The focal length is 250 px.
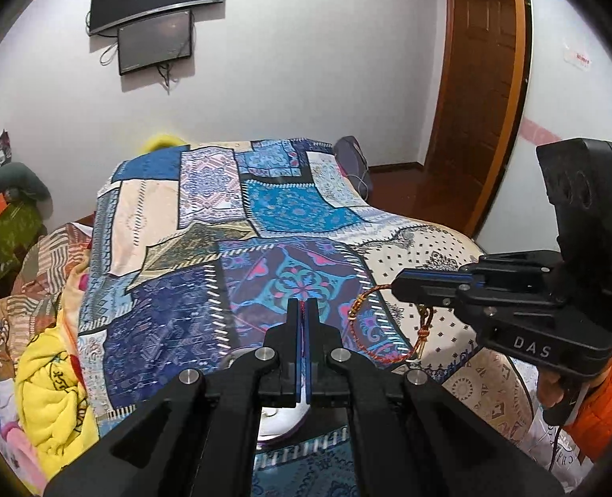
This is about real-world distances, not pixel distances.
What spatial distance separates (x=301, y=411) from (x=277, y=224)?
0.391 meters

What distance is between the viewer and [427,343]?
0.906 ft

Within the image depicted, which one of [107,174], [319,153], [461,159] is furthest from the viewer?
[461,159]

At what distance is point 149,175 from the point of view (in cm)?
54.9

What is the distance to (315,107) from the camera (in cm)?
139.3

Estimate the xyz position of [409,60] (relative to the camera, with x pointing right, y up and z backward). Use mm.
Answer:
(806, 1455, -1348)

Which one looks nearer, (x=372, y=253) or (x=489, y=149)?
(x=372, y=253)

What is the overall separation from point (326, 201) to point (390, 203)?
45.39 inches

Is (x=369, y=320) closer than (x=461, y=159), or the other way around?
(x=369, y=320)

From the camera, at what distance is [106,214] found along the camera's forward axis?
1.442 ft

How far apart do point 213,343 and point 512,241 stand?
130.3cm

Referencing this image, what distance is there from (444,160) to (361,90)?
95.4 centimetres

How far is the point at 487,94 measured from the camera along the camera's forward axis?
1134 millimetres

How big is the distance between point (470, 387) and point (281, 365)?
0.921 feet

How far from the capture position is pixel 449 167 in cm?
174.0

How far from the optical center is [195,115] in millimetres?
1119

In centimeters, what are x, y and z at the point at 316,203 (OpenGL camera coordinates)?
(2.8, 12.4, -65.9)

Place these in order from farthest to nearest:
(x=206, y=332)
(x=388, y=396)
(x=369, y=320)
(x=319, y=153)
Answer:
(x=319, y=153) > (x=369, y=320) > (x=206, y=332) > (x=388, y=396)

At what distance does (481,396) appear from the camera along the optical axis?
19.6 centimetres

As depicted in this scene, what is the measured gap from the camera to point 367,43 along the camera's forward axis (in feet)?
3.841

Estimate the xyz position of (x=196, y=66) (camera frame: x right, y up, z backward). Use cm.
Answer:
(-58.1, 96.5, -92.5)

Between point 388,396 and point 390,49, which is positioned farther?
point 390,49

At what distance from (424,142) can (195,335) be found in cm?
234.6
